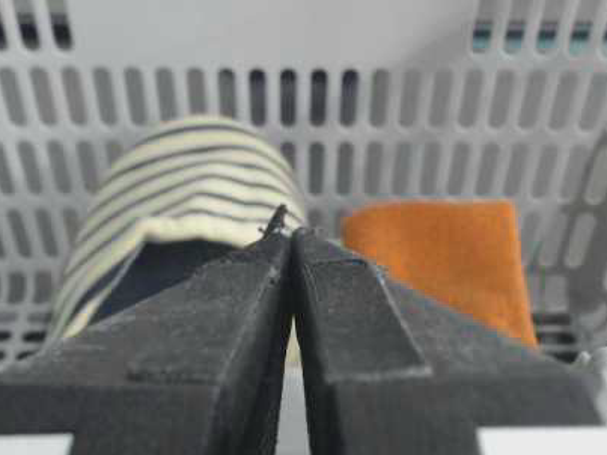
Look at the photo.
Please compare the spot at pixel column 235, row 2 and the spot at pixel column 552, row 283 and say which is nearer to the camera. Answer in JSON. -> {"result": "spot at pixel column 235, row 2"}
How far is the spot at pixel column 384, row 216 from where the picture was taken, in inches? Answer in JSON. -> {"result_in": 16.8}
Range to the spot at pixel column 366, row 21, in inches? Answer in JSON. -> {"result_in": 17.8}
How far does the camera sit from the spot at pixel column 351, row 32, in inches? Answer in JSON. -> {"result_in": 17.9}
Measure the straight-line distance from the spot at pixel column 390, row 45 to the spot at pixel column 366, row 21. (in inches) Answer in JSON. -> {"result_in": 0.7}
What's the camera depth reading for the spot at pixel column 390, row 45, in inches? Answer in JSON. -> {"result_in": 18.1}
